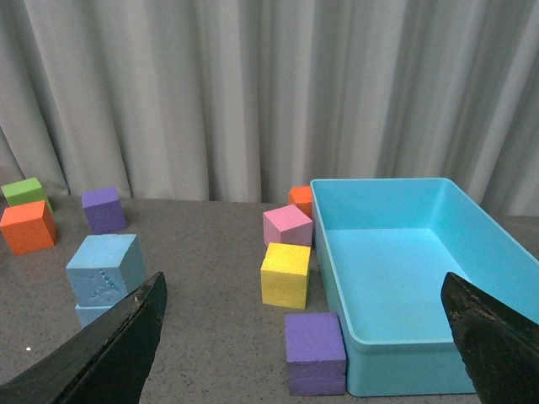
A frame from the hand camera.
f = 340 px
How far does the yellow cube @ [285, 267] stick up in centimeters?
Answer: About 6.3 cm
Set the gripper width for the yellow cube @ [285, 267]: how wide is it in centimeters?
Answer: About 6.0 cm
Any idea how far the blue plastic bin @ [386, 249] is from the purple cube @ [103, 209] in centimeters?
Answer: About 49.5 cm
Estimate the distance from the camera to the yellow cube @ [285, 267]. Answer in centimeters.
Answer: About 43.5 cm
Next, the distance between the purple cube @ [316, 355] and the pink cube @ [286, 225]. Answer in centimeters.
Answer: About 22.3 cm
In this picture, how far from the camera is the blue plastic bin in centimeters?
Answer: About 56.3 cm
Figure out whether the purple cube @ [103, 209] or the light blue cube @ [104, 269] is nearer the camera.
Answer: The light blue cube
